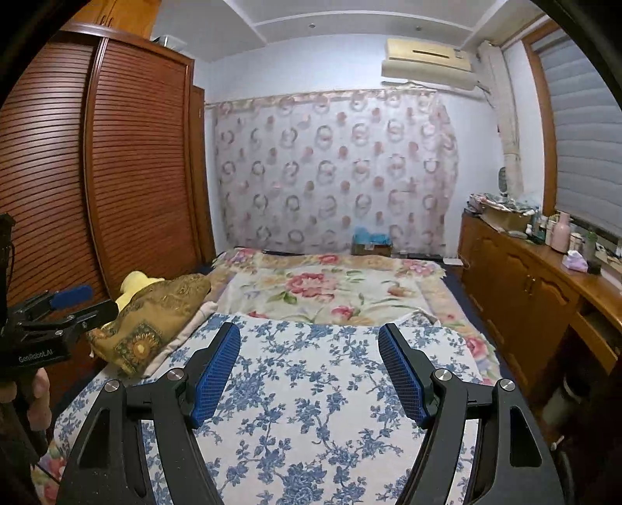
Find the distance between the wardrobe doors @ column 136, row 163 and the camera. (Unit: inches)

31.6 inches.

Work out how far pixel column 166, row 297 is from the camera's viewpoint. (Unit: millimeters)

444 millimeters.

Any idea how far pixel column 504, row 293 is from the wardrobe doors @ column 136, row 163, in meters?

2.118 meters.

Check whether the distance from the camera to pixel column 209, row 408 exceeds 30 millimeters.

Yes.

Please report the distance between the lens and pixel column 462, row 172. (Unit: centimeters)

168.1 centimeters.

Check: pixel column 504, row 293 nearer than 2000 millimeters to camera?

Yes.

